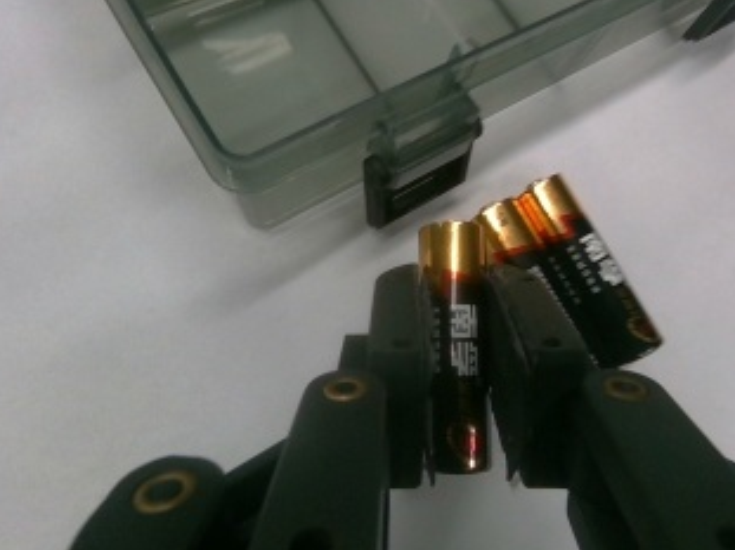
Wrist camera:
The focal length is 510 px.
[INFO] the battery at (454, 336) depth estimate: 9.4 centimeters
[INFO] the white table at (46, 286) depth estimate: 11.7 centimeters
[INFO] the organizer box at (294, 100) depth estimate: 13.4 centimeters
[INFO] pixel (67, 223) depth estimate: 12.1 centimeters
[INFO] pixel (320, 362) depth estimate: 12.1 centimeters
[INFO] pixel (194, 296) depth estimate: 12.0 centimeters
